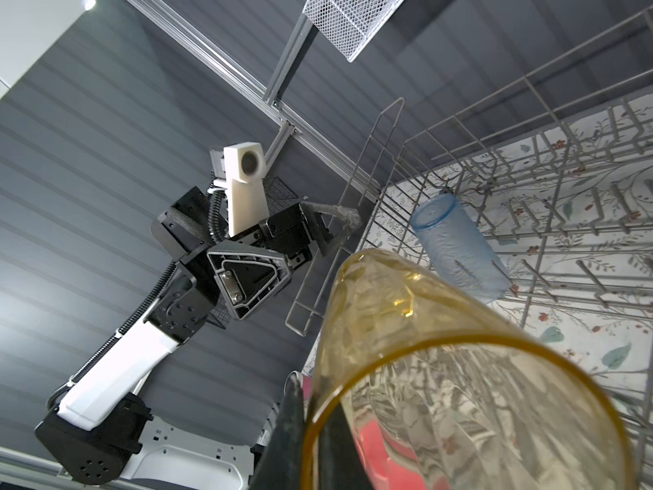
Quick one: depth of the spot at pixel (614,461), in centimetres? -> approx. 7.3 centimetres
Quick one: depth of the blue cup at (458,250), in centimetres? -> approx. 36.7 centimetres
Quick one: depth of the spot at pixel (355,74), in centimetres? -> approx. 64.2 centimetres
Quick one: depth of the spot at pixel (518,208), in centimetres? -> approx. 48.5 centimetres
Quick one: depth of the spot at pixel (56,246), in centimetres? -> approx. 61.0 centimetres
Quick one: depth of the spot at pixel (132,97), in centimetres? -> approx. 68.7 centimetres
